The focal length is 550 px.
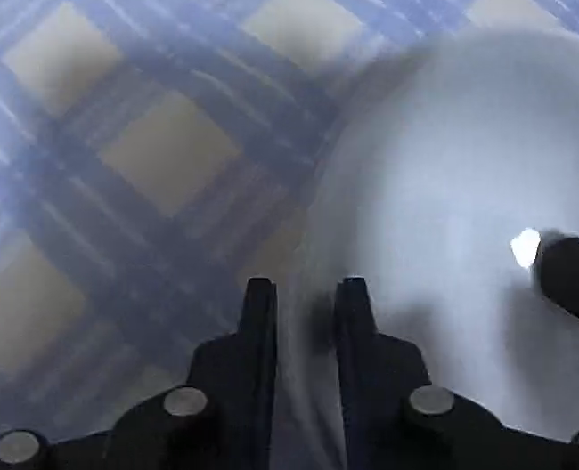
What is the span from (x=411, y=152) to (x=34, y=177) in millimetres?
97

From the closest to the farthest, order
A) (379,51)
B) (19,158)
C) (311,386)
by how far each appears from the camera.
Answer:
1. (311,386)
2. (19,158)
3. (379,51)

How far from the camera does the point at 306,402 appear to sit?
110 mm

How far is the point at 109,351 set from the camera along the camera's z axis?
12.7cm

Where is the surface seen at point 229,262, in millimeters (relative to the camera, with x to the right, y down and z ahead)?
(-15, 7, 138)

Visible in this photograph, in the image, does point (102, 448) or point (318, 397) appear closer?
point (102, 448)

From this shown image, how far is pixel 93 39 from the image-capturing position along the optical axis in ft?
0.487

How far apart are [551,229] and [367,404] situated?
0.281 ft

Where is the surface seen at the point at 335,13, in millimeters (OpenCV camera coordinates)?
(14, -68, 160)

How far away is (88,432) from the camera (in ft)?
0.398

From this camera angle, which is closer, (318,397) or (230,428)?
(230,428)

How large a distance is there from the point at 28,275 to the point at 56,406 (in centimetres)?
3.3

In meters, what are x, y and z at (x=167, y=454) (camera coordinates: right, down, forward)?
(-0.017, 0.031, 0.071)

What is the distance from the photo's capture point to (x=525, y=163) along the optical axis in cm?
12.9

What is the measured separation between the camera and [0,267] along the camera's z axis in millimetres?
127

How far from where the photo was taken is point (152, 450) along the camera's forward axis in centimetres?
7.0

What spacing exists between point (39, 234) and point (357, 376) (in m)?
0.089

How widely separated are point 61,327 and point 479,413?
0.098 meters

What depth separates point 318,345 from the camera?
0.114 m

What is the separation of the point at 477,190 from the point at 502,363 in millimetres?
48

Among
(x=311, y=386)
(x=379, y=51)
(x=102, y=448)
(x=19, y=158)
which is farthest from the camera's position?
(x=379, y=51)

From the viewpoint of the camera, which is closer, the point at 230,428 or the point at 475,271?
the point at 230,428

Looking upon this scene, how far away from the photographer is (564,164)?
12.8cm
